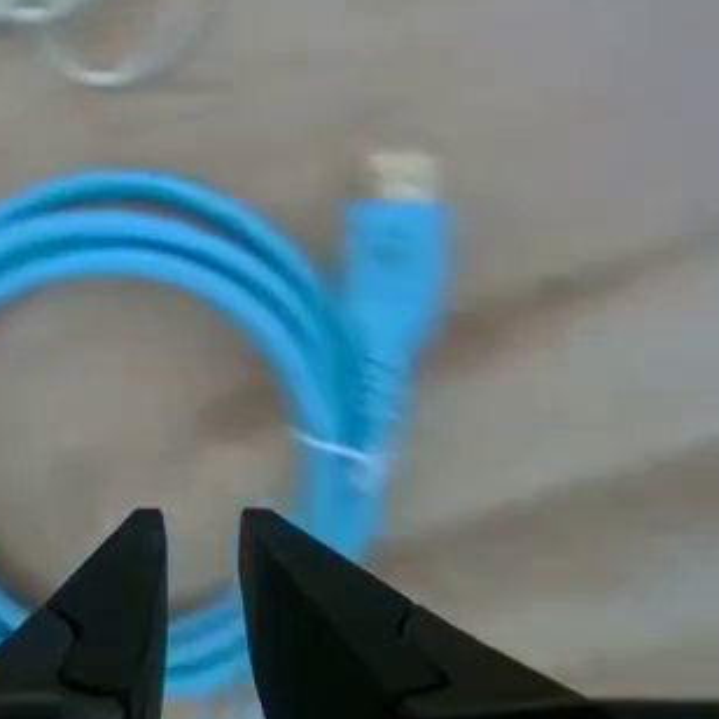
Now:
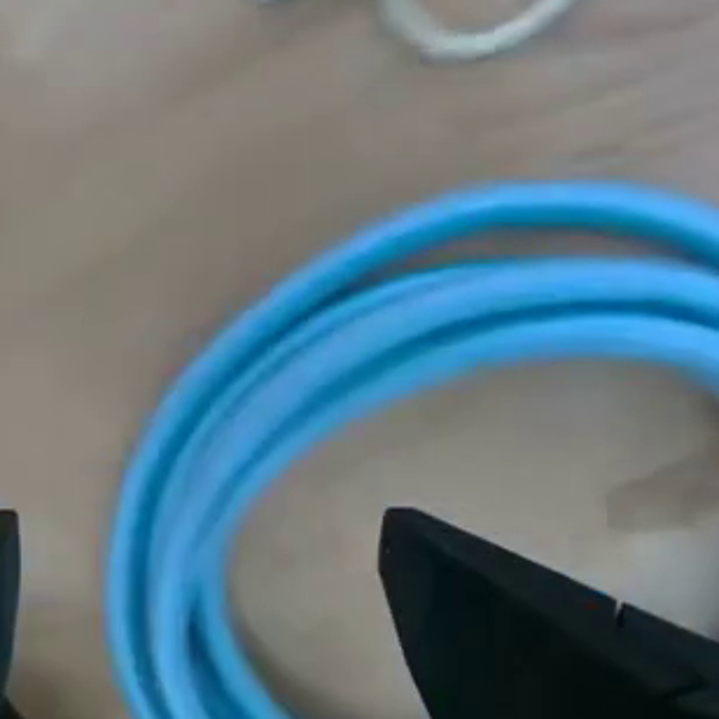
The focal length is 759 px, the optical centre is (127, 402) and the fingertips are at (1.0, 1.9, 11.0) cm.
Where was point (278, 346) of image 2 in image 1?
out of view
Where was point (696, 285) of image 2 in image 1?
[185, 232]
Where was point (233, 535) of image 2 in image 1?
out of view
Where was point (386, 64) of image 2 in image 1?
[52, 85]
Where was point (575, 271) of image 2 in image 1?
[115, 219]
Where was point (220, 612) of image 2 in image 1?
out of view
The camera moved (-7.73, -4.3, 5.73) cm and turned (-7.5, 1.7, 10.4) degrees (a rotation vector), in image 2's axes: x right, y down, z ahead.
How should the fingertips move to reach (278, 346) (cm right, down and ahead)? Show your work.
Same point in image 1: out of view, so can't triangulate
Estimated depth ≈ 12.0 cm
Right of the camera = (x - centre x) × depth / focal length = (278 - 127) × 12.0 / 759 = 2.4 cm
Down from the camera = (y - centre y) × depth / focal length = (346 - 402) × 12.0 / 759 = -0.9 cm
From the fingertips = (right, down, depth) - fingertips = (2.4, -0.9, 12.0) - (1.0, 1.9, 11.0) = (1.4, -2.8, 1.0) cm
Would the fingertips close on that exact spot? no
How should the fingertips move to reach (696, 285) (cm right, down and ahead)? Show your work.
Same point in image 1: (185, 232)
Lens distortion: small
With the camera's turn undone = (185, 232) rotated by (7.5, -1.7, -10.4) degrees = (122, 119)
Disparity in x = 122 - 696 = -574 px
Pixels from centre = 122 - 127 = -5 px
Depth = (focal length × move right - pixels from centre × move ahead) / disparity = (759 × (-7.73) - (-5) × 5.73) / (-574) = (-5867.07 - (-28.65)) / (-574) = -5838.42 / (-574) = 10.2 cm
Right of the camera ≈ 7.8 cm
Down from the camera ≈ -1.6 cm
From the fingertips = (right, down, depth) - fingertips = (7.8, -1.6, 10.2) - (1.0, 1.9, 11.0) = (6.8, -3.5, -0.8) cm
Would the fingertips close on that exact spot? no
